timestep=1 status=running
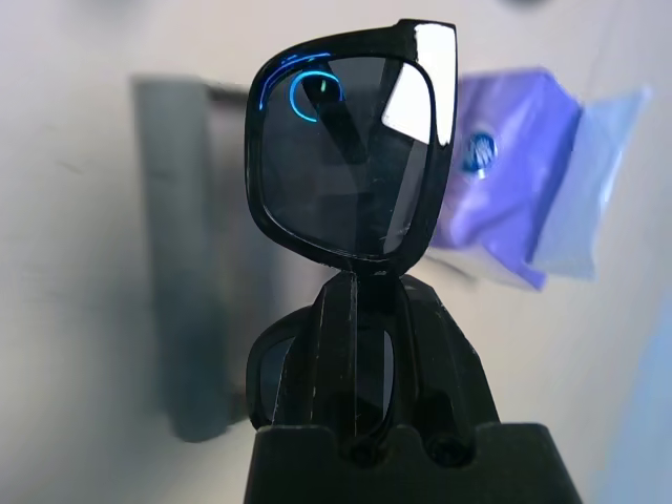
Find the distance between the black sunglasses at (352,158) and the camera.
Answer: 10.9 centimeters.
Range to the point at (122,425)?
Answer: 18.1 centimeters.
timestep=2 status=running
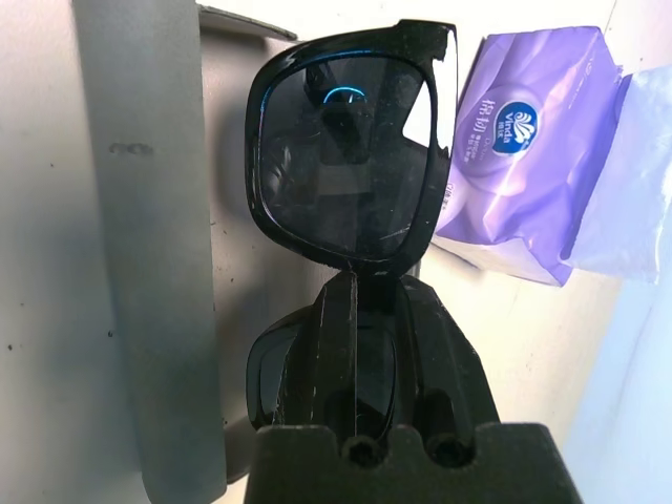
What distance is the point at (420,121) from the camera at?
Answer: 10.7 centimeters.
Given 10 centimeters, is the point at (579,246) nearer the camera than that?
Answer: No.
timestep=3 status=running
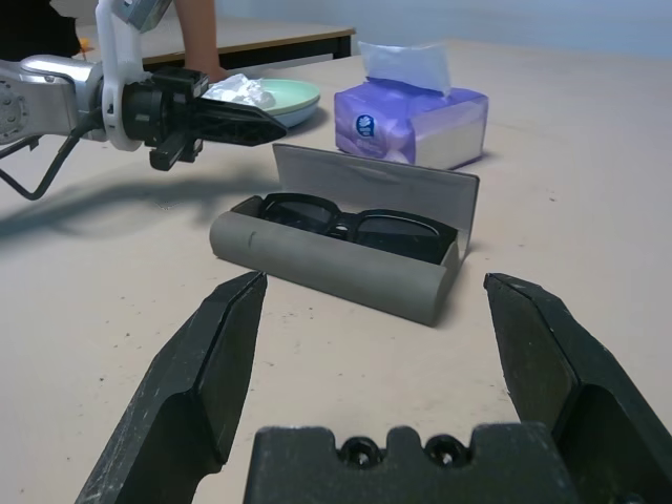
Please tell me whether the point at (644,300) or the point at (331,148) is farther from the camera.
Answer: The point at (331,148).
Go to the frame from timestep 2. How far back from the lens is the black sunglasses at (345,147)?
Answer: 11.1 centimeters.
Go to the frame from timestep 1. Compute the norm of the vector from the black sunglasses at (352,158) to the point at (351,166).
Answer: 0.2 centimeters.
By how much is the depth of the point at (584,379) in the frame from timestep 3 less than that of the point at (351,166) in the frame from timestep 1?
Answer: 3.4 centimeters.
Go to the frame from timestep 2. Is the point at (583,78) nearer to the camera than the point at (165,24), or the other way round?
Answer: The point at (165,24).
